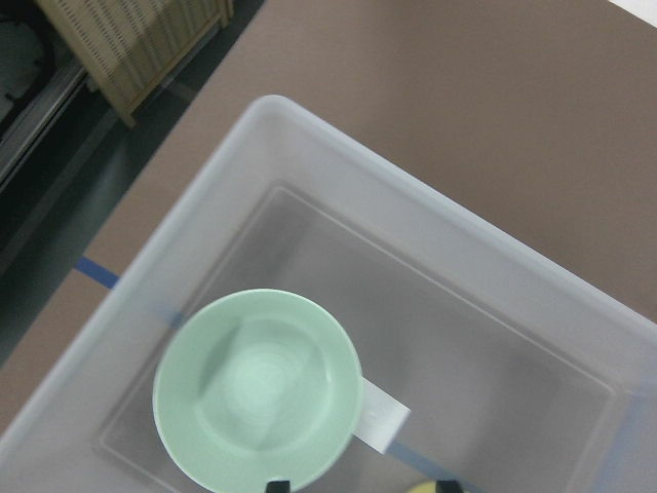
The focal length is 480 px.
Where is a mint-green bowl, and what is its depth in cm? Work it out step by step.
Location: (259, 385)
Edges: (153, 391), (360, 391)
Apparent size = 360 - 153 = 207 px
Physical size: about 12.5 cm
Depth = focal length * physical size / apparent size = 480 * 12.5 / 207 = 29.0 cm
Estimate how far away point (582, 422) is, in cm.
31.1
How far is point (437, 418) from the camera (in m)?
0.306
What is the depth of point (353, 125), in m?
0.333
